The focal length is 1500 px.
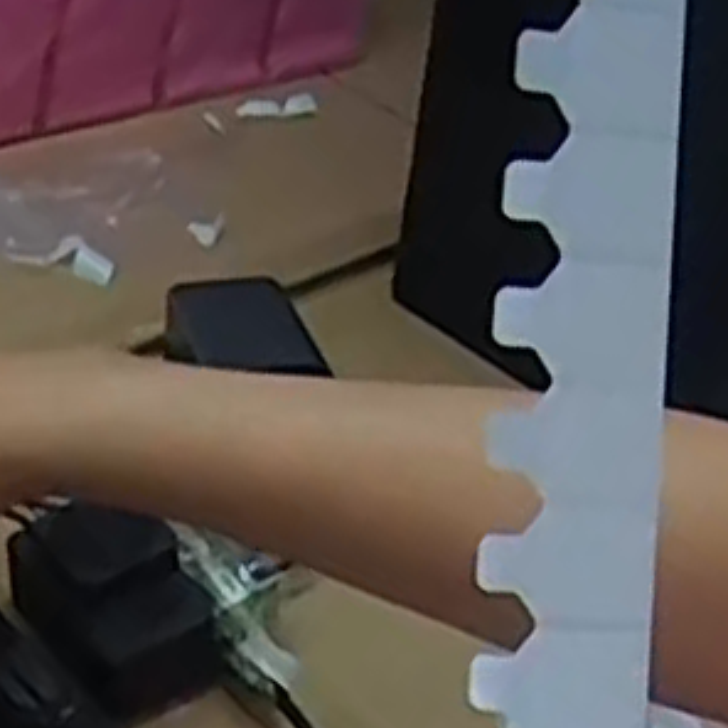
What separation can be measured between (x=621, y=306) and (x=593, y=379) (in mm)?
13

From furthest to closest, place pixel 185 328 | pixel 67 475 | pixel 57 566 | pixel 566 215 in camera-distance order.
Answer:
pixel 185 328
pixel 57 566
pixel 67 475
pixel 566 215

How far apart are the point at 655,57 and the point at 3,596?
38.6 centimetres

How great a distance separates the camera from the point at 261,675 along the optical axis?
529 mm

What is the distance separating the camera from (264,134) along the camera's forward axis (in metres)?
0.891

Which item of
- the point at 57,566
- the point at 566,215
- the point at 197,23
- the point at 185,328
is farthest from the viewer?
the point at 197,23

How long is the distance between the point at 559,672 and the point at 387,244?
0.550 meters

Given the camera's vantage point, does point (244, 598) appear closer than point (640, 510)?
No

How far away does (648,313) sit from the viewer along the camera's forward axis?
248 millimetres

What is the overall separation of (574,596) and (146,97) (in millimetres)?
689

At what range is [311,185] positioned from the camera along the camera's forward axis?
2.862 feet

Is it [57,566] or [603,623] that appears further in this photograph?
[57,566]

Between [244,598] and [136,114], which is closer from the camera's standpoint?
[244,598]

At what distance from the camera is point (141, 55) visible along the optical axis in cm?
87.1

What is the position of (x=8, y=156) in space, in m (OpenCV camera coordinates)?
(-0.191, -0.112, 0.807)

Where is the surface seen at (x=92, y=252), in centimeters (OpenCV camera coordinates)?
(-13.4, -5.5, 73.9)

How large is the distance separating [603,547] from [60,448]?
0.203 metres

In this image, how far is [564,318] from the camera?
245mm

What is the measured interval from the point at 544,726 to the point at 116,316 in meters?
0.514

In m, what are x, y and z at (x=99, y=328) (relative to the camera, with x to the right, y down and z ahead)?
(-0.129, -0.017, 0.732)

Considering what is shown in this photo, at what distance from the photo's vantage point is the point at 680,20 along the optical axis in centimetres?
24.9

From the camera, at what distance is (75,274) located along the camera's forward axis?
28.64 inches

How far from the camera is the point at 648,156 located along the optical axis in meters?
0.248
